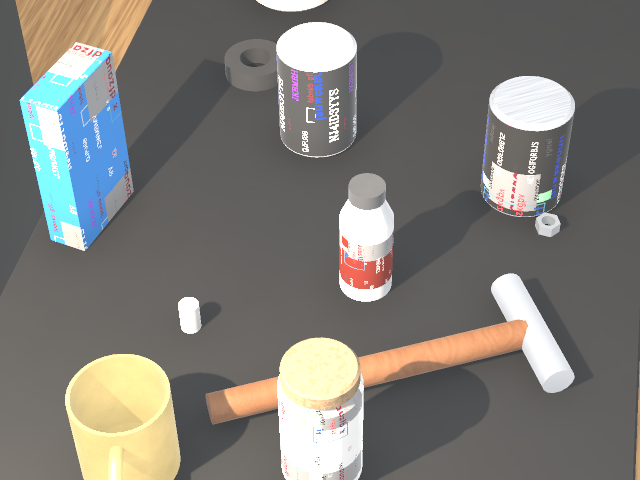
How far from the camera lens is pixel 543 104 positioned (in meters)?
1.12

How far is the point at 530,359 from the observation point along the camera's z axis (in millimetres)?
1041

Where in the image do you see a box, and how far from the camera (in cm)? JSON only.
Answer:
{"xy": [78, 144], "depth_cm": 108.9}

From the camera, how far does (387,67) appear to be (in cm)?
133.9

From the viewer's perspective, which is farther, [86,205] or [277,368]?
[86,205]

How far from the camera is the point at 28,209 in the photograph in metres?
2.11

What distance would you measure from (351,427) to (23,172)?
1.28 metres

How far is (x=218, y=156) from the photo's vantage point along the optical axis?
48.98 inches

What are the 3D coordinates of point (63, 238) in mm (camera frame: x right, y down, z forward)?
(-228, -1, 1155)

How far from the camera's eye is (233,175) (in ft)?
4.02

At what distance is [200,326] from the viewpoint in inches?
42.81

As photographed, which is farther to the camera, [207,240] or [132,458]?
[207,240]

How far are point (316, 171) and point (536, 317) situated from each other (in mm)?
278

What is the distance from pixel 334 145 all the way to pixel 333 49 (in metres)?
0.10

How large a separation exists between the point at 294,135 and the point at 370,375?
0.965 feet

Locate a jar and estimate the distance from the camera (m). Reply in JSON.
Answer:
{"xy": [321, 411], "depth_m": 0.894}

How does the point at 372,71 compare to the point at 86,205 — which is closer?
the point at 86,205

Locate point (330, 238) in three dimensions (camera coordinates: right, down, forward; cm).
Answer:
(0.9, -0.1, 116.3)

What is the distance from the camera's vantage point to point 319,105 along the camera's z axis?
1191 millimetres
